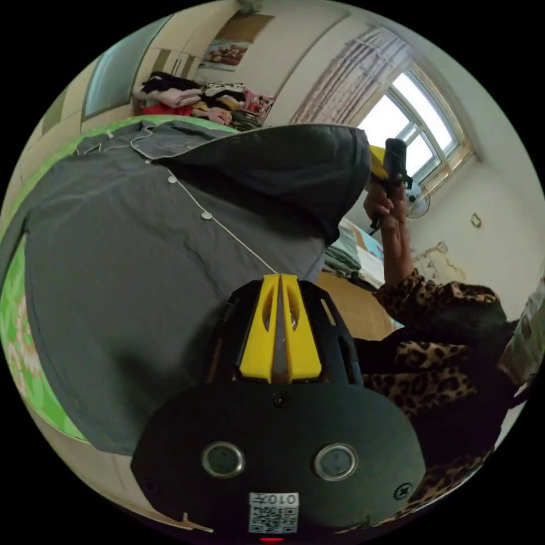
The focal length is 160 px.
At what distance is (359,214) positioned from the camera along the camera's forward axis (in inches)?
99.09
